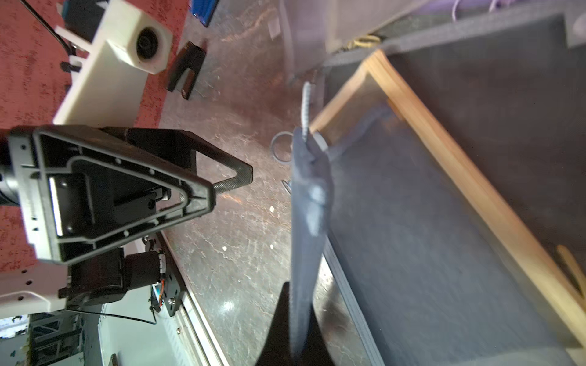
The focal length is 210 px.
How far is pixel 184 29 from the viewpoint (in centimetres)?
50.0

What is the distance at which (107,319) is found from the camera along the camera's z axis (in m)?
0.68

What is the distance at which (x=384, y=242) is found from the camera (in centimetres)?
17.7

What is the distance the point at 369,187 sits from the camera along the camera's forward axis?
189 mm

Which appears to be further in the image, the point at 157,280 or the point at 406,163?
the point at 157,280

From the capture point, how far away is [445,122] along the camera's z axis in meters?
0.16

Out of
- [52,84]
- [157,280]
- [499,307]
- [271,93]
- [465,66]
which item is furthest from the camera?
[52,84]

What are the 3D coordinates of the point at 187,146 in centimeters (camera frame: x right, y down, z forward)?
(-9.2, -2.8, 18.6)

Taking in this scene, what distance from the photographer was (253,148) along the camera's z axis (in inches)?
11.73

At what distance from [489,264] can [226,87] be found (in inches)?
15.15

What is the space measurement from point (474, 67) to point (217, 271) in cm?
37.3

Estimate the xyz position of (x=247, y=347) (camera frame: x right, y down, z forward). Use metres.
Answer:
(-0.055, 0.205, 0.269)

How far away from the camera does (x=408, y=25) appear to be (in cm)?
18.0

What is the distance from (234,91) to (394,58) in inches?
9.62

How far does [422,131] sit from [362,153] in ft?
0.17

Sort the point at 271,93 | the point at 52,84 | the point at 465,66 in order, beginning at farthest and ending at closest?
the point at 52,84, the point at 271,93, the point at 465,66

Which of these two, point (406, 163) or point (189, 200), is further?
point (406, 163)

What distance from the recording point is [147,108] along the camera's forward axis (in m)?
0.57

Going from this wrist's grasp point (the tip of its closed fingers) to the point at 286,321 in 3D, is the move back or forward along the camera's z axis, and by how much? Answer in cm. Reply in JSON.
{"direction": "back", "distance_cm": 2.5}

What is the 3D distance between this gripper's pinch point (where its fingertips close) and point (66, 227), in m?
0.12

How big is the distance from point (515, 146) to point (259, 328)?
29.6 cm

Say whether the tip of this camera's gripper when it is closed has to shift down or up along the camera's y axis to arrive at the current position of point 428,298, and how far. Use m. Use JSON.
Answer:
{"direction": "down", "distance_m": 0.033}

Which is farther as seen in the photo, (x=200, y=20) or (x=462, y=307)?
(x=200, y=20)

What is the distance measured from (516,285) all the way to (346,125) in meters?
0.16

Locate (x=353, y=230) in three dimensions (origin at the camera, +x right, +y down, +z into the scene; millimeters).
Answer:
(61, 45, 195)

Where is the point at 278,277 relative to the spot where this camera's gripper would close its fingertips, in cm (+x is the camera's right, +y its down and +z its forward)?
(-1.3, 5.9, 15.2)

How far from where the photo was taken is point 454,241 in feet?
0.49
